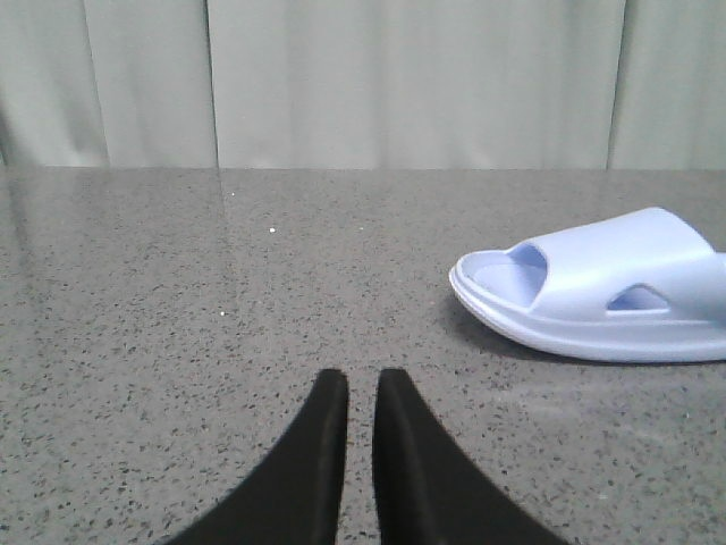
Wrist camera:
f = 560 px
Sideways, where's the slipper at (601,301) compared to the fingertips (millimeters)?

120 millimeters right

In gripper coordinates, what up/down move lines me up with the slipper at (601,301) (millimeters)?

49 millimeters down

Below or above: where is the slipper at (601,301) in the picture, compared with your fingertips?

above

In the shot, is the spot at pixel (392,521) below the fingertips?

yes

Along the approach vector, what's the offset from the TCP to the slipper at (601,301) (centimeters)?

15 centimeters

